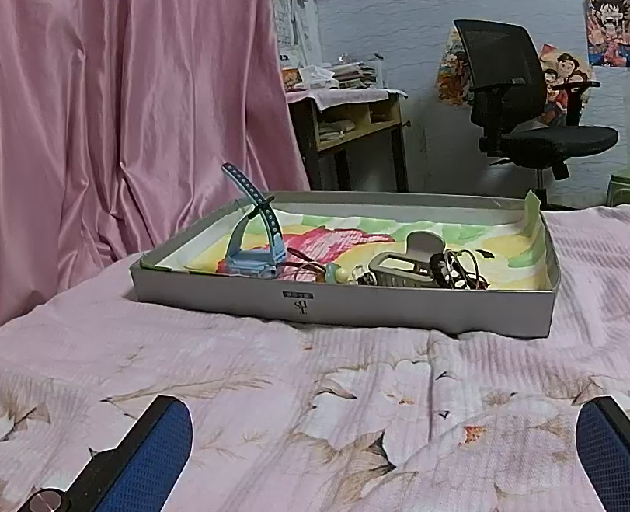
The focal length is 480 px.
Need depth of the surface at (x=306, y=251) from the camera. Answer in millimeters. No need to be exact. Leave out the unit. -> 475
The surface at (x=60, y=48) or the surface at (x=547, y=482): which one is nearer the camera? -> surface at (x=547, y=482)
camera to the surface at (x=616, y=20) distance pls
Answer in millimeters. No need to be exact. Leave out the unit. -> 1622
the depth at the surface at (x=216, y=459)? Answer in millimeters. No need to be exact. Leave out the unit. -> 202
